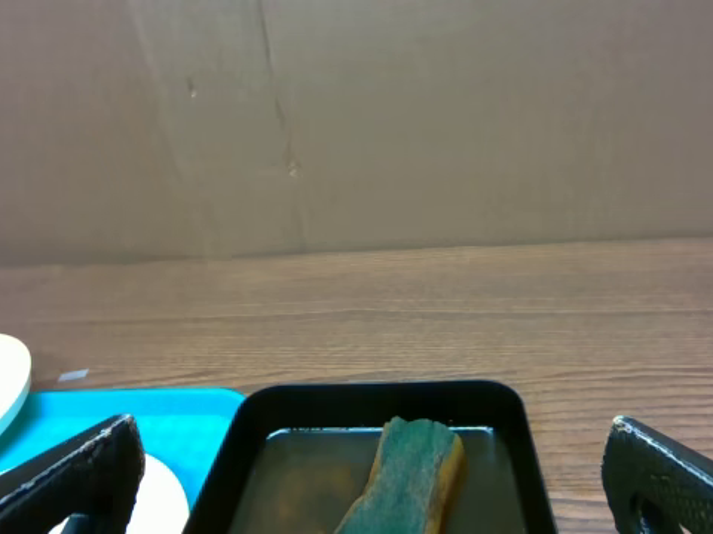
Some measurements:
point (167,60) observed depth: 562mm
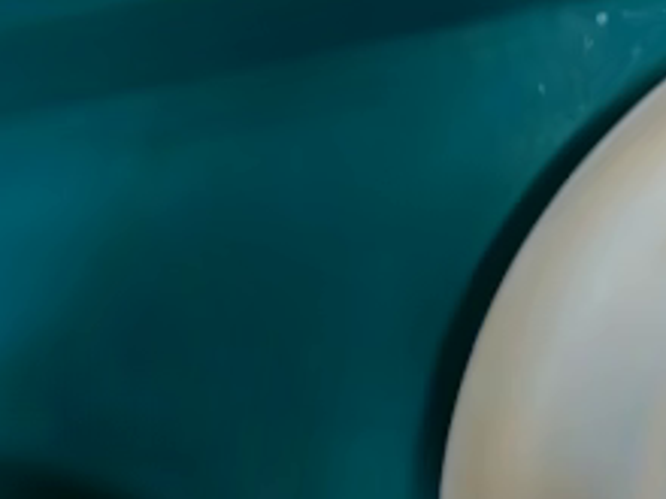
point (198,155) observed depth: 172mm
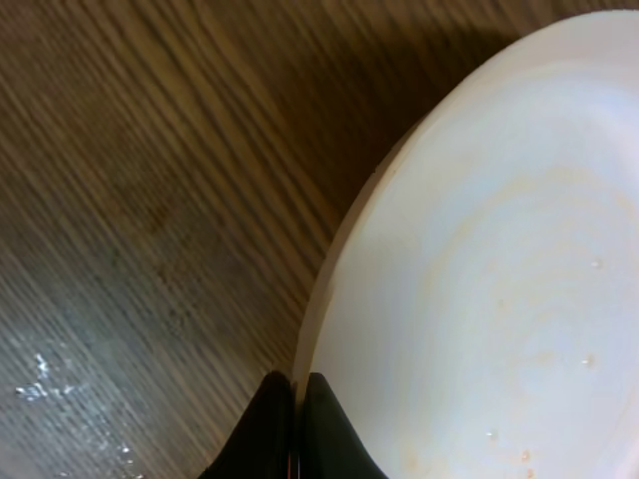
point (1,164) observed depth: 152mm
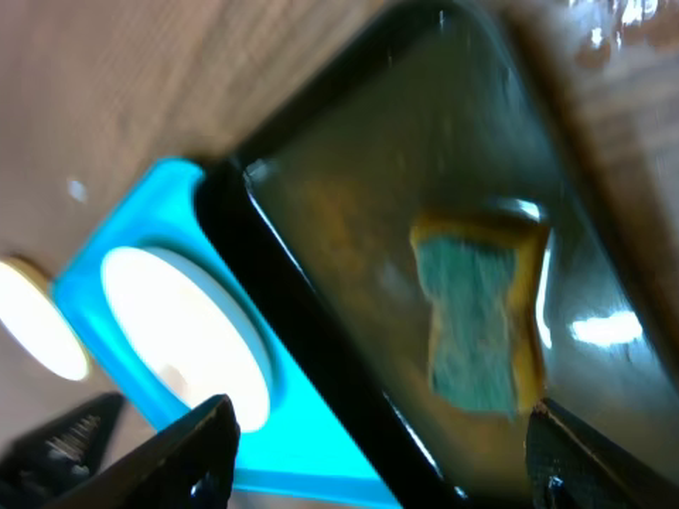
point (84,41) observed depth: 307mm
